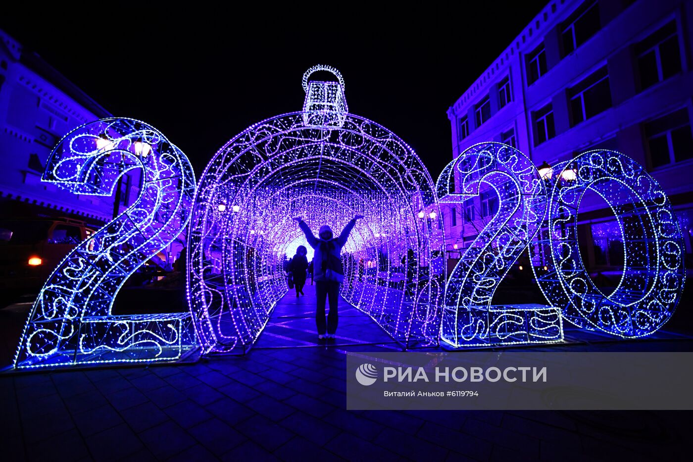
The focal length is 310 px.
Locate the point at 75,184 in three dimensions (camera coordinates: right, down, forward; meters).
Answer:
(-3.36, -0.57, 3.79)

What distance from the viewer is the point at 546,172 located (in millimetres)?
6977

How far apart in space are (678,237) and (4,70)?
817 inches

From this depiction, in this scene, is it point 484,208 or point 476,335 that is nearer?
point 476,335

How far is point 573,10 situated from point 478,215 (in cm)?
972

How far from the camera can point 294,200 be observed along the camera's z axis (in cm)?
1011

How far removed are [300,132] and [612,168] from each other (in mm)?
5257

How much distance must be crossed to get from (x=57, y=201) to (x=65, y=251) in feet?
33.5

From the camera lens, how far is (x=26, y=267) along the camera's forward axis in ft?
22.1

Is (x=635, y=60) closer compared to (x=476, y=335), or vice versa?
(x=476, y=335)

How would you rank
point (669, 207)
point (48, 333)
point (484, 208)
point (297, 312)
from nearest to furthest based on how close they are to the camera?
point (48, 333) → point (669, 207) → point (297, 312) → point (484, 208)

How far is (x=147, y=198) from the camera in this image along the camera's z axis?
13.5ft

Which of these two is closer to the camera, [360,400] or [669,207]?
[360,400]

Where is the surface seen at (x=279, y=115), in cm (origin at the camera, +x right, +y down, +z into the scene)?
(-99, -171, 453)

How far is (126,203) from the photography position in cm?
1998

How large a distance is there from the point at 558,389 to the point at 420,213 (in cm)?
298

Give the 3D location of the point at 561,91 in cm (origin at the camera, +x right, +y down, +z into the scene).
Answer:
(903, -587, 1284)

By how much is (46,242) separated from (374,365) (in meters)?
8.10

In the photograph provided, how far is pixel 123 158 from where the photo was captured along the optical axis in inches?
171

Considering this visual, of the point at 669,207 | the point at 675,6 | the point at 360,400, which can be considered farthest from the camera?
the point at 675,6

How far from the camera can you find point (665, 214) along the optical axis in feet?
17.0

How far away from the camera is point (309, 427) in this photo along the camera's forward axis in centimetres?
226

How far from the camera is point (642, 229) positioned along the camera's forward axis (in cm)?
523
